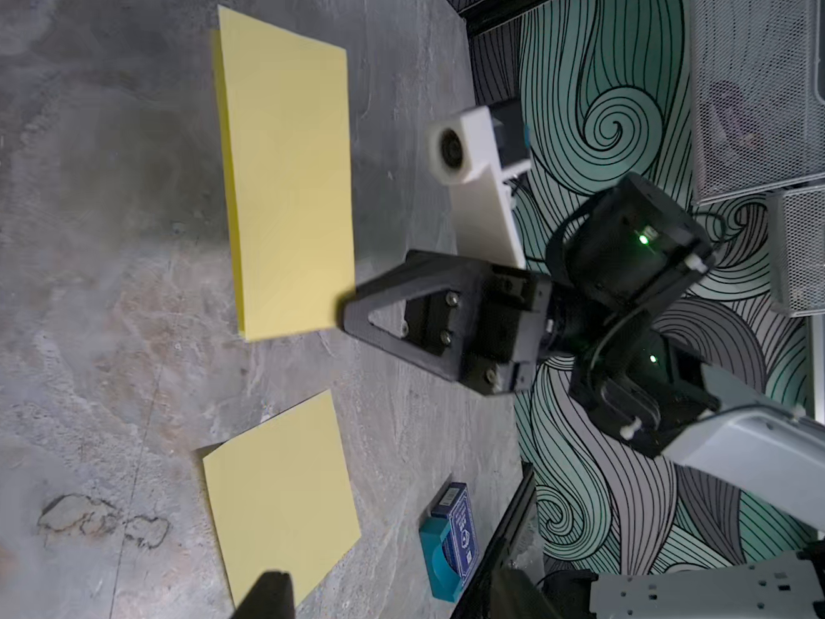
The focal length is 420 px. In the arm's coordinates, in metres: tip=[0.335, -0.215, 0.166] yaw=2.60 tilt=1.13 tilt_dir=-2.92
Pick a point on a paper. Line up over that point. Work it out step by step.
Paper: pixel (281, 72)
Spot straight below the gripper: (82, 522)
Error right in the picture ≈ 0.019 m
Error up in the picture ≈ 0.182 m
Picture right, in the arm's axes = (cos(yaw), sin(yaw)) = (cos(2.60), sin(2.60)) = (-0.857, 0.516)
Picture up, in the arm's axes = (-sin(yaw), cos(yaw)) = (-0.516, -0.857)
Move = error right × picture right + error up × picture up = 0.019 × (-0.857, 0.516) + 0.182 × (-0.516, -0.857) = (-0.110, -0.146) m
Target = tip + move = (0.335, -0.215) + (-0.110, -0.146) = (0.225, -0.361) m
Distance to move = √((-0.110)² + (-0.146)²) = 0.183 m
Lined up before the move (within 0.02 m)? 0.183 ≥ 0.02, so no
